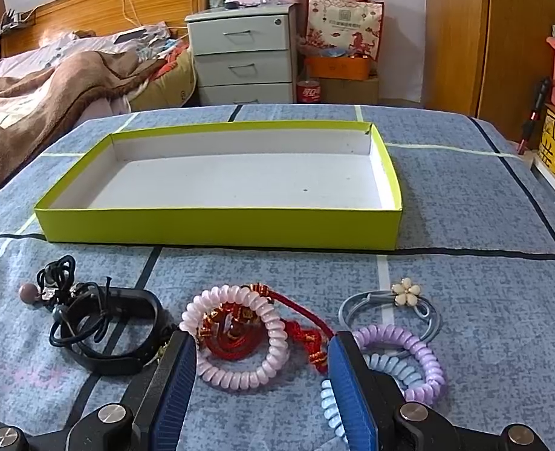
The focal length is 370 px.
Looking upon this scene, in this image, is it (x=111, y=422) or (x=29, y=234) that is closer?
(x=111, y=422)

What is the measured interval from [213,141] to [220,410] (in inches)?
10.65

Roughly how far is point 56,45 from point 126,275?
1967mm

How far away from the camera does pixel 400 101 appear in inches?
70.17

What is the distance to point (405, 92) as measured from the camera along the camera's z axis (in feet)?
5.747

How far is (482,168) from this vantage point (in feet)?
1.079

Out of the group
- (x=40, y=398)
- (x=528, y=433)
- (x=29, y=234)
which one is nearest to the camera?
(x=528, y=433)

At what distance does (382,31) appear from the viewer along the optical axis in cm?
158.4

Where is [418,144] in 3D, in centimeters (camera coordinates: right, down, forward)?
(15.1, -8.8, 37.1)

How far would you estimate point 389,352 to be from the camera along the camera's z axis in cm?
18.2

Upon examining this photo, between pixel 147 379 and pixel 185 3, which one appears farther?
pixel 185 3

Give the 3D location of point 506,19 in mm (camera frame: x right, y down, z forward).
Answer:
(650, -591, 783)

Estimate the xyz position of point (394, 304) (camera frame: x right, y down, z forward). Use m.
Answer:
(0.069, 0.046, 0.207)

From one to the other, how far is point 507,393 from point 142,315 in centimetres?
20.8

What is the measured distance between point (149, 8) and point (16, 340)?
6.076ft

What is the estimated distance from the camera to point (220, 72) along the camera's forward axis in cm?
137.2

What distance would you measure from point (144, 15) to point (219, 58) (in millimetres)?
648

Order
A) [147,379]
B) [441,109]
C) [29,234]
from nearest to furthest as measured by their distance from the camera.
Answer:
[147,379] → [29,234] → [441,109]

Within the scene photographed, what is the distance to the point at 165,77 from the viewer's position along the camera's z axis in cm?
122.2

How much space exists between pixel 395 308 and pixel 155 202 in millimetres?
210

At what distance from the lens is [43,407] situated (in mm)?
150

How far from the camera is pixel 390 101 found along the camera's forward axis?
1797 millimetres

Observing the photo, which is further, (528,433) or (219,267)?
(219,267)
